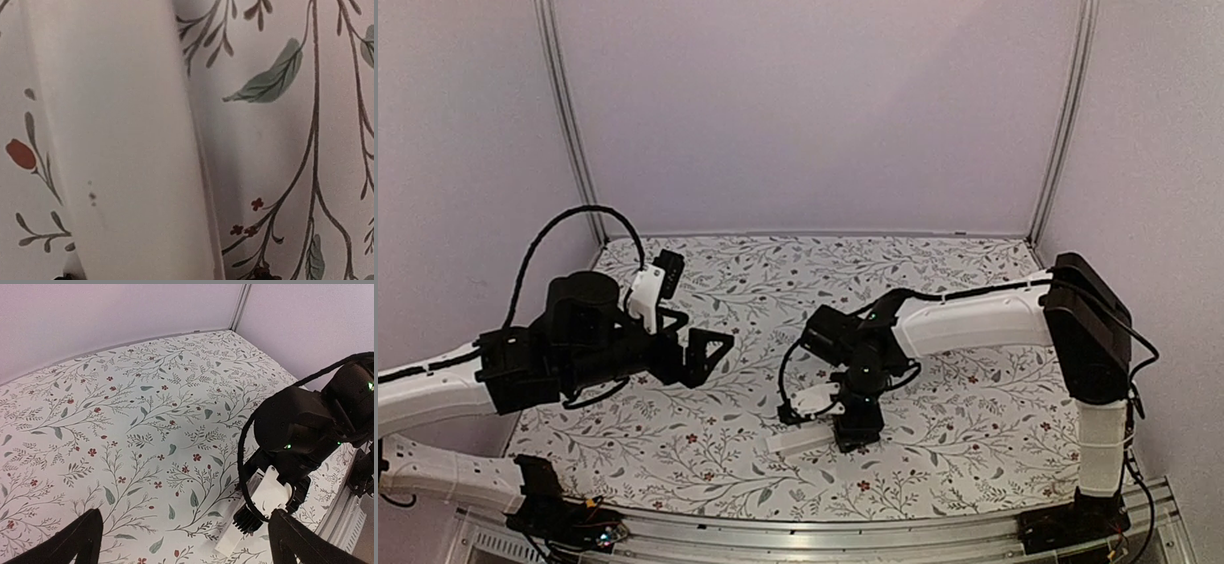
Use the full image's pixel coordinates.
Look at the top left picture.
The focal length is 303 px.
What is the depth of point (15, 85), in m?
0.078
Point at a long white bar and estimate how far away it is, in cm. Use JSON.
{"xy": [112, 129], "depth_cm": 5.4}
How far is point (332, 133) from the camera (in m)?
0.082
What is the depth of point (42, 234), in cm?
9.0
